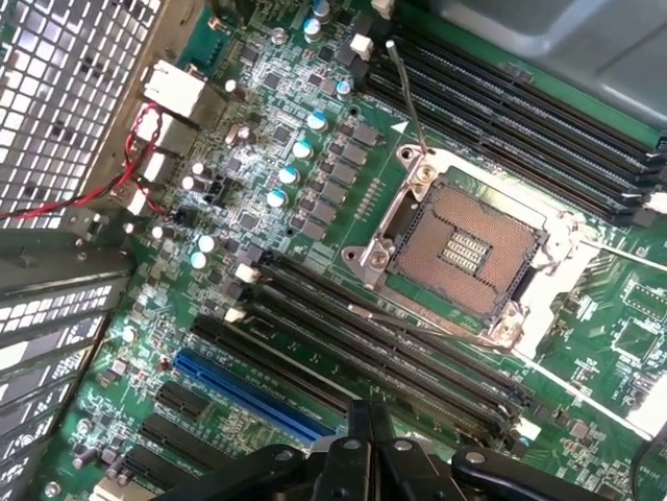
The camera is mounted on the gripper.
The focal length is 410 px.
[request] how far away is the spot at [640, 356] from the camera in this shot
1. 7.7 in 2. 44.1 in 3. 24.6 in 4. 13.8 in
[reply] 1
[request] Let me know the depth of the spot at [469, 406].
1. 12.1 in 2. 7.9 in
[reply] 2
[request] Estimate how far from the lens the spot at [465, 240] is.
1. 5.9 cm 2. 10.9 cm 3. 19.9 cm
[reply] 3
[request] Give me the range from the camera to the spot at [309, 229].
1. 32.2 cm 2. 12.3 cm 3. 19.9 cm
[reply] 3
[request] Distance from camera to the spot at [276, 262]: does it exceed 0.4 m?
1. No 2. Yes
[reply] 1
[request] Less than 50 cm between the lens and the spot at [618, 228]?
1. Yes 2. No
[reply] 1
